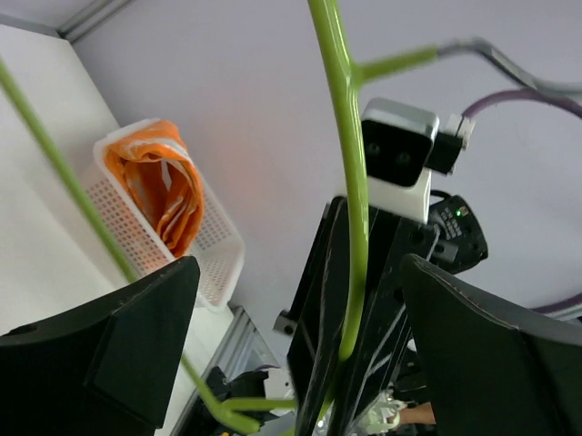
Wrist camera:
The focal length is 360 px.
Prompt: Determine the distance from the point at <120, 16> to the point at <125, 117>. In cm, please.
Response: roughly 20.7 centimetres

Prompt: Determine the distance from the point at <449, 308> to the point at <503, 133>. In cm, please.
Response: roughly 73.5 centimetres

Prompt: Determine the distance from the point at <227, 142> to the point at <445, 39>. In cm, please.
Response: roughly 48.5 centimetres

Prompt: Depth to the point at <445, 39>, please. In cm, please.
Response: roughly 67.2 centimetres

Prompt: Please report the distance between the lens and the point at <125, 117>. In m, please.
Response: roughly 0.805 metres

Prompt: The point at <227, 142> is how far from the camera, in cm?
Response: roughly 79.2 centimetres

